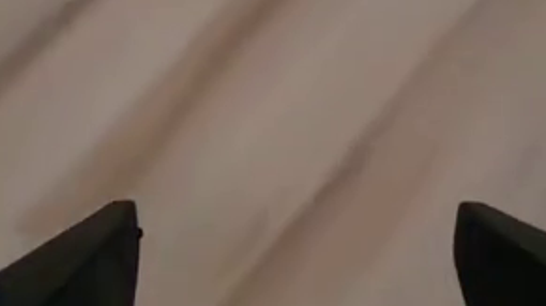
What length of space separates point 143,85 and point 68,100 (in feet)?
0.11

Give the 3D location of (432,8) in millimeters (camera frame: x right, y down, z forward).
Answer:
(82, -75, 313)

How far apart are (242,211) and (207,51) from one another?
0.08 metres

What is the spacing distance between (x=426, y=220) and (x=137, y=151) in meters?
0.14

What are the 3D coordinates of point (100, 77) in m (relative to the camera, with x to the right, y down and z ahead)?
(-0.081, -0.035, 0.279)

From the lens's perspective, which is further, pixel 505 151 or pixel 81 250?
pixel 505 151

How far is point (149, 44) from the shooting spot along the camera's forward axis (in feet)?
0.93

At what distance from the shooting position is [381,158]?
302 millimetres

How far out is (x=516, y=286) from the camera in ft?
0.29

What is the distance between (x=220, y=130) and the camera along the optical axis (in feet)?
0.94

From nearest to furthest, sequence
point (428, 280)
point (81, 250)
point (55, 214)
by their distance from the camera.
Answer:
point (81, 250) → point (55, 214) → point (428, 280)

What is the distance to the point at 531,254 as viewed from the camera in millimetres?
85

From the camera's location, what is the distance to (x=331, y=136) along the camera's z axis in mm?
298

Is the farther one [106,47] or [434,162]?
[434,162]

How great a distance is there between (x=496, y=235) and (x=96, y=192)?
21.6cm

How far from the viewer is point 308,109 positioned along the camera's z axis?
29.7 cm

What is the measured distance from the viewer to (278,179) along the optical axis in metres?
0.29

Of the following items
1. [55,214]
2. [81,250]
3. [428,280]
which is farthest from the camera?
[428,280]

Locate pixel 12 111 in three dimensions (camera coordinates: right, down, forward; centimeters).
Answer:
(-11.9, -1.9, 27.1)

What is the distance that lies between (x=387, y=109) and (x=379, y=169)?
0.099 ft

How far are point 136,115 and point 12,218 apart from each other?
2.82 inches

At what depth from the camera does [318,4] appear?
0.991ft

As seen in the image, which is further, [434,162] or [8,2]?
[434,162]
